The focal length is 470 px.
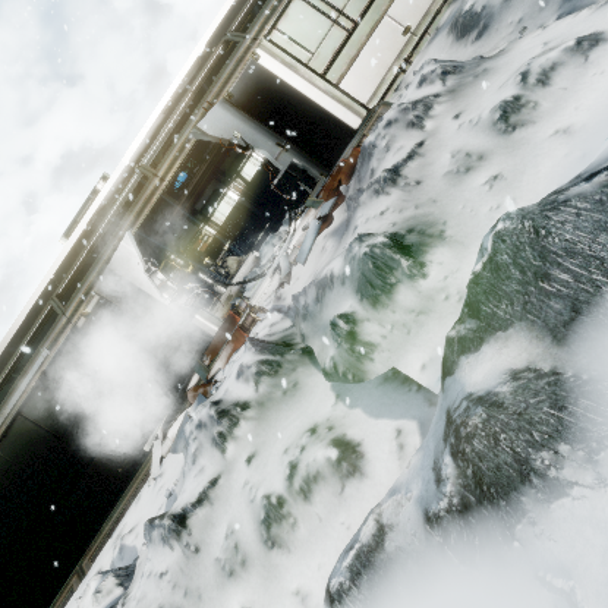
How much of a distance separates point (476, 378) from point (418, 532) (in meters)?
1.16

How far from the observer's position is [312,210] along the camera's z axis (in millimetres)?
8875

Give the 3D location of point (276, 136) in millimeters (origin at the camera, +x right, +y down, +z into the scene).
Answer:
(-598, -3469, 9422)

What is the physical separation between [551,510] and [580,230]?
183cm

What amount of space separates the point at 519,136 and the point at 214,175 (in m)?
13.6

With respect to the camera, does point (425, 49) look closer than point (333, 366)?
No

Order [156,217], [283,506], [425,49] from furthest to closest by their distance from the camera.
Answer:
[156,217]
[425,49]
[283,506]

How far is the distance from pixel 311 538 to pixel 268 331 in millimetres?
3381

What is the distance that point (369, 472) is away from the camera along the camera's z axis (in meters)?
4.26

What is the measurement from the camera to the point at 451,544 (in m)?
3.36

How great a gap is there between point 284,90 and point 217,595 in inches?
344

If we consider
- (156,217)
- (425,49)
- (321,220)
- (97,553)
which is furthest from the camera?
(156,217)

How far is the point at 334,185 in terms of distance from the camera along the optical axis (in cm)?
828

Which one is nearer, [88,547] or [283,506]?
[283,506]

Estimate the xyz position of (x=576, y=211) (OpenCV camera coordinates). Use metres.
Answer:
(1.91, -0.68, 3.57)

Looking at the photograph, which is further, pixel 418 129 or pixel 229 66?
pixel 229 66

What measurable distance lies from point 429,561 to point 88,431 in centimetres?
795

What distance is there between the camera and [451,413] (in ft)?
12.1

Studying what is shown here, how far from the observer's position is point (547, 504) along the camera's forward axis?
2.92 meters

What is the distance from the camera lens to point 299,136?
31.8ft

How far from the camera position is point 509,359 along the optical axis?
3.57 m

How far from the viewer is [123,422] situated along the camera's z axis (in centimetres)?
950

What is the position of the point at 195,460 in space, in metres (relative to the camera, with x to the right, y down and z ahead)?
(-1.38, 1.94, 5.92)
